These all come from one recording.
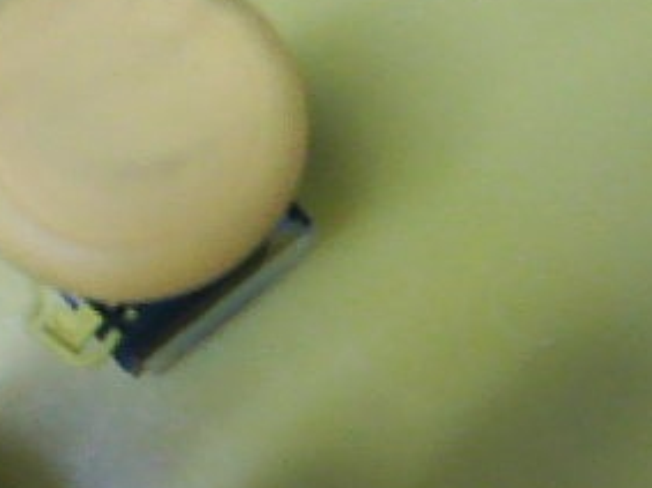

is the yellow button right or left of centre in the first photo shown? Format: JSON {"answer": "left"}
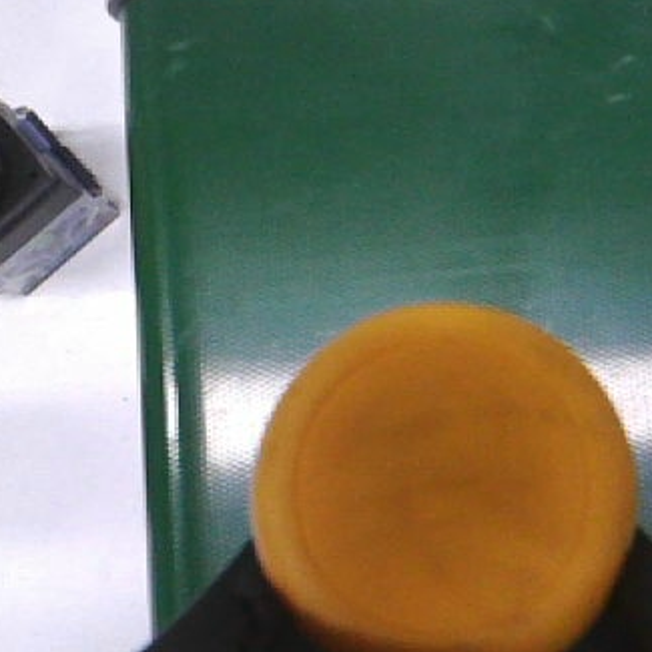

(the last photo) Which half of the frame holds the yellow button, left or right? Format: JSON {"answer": "right"}
